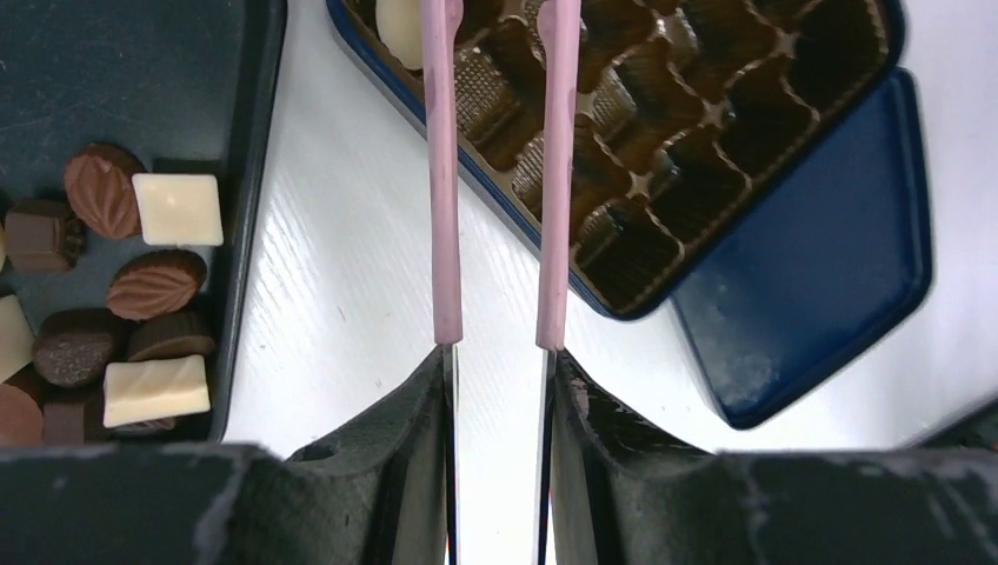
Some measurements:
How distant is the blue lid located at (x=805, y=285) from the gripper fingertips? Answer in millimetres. 272
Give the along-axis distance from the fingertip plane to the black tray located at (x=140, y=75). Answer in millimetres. 98
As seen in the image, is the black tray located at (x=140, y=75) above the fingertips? yes
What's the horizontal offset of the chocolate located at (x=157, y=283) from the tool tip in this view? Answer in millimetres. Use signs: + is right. -136
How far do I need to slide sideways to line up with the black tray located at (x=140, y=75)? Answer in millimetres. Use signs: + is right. -132
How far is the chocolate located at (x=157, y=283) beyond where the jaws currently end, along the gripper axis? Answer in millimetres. 47
